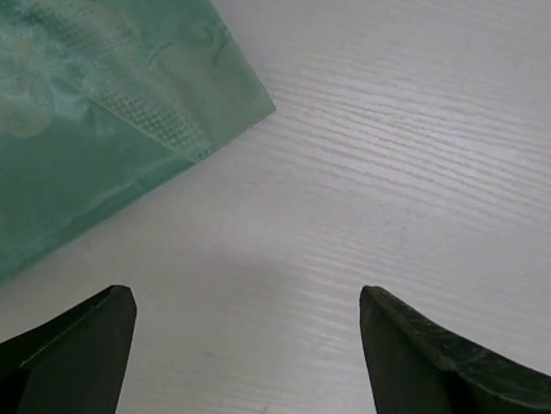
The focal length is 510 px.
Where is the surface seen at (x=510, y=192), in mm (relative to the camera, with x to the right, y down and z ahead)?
(92, -6, 201)

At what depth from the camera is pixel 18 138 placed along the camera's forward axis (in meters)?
0.18

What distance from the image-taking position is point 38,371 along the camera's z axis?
0.09 metres

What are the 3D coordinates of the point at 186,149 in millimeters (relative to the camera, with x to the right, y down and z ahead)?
(-33, -21, 189)

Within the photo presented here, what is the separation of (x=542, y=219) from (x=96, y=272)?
17.5 cm

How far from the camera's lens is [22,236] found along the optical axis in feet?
0.61

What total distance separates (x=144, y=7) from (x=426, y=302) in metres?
0.15

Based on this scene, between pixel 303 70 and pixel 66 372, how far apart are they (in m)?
0.14

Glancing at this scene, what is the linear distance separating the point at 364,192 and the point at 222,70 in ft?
0.23

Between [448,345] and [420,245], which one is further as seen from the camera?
[420,245]

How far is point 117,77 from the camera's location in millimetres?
186

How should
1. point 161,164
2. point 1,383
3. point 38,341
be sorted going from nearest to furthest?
point 1,383 < point 38,341 < point 161,164

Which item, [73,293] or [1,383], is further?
[73,293]

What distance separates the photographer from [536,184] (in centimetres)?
20.2

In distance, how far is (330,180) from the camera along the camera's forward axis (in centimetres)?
19.7

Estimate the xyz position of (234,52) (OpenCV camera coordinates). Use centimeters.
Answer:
(-1.5, -5.6, 19.0)

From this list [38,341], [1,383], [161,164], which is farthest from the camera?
[161,164]

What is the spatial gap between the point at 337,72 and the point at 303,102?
17 millimetres

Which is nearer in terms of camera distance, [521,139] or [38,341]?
[38,341]

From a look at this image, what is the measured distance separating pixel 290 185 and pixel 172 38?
6.9 centimetres

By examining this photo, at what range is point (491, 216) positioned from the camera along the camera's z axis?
201 mm

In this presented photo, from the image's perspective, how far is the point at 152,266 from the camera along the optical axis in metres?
0.19

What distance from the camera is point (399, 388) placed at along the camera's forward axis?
0.10 meters
